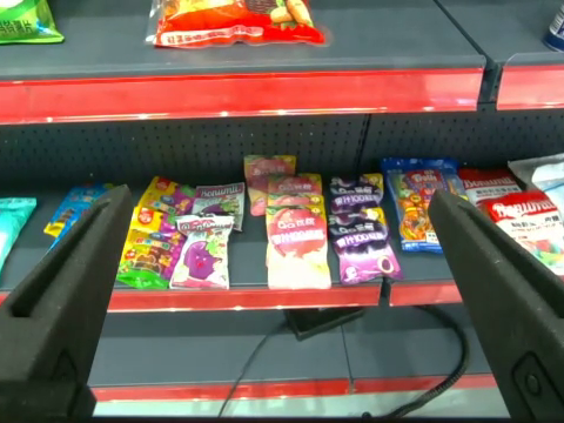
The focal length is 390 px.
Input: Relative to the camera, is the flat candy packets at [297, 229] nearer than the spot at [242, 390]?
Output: yep
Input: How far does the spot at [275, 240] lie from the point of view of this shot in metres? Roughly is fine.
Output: ~0.72 metres
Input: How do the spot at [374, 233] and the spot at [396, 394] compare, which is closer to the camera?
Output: the spot at [374, 233]
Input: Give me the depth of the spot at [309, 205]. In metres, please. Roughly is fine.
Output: ~0.77 metres
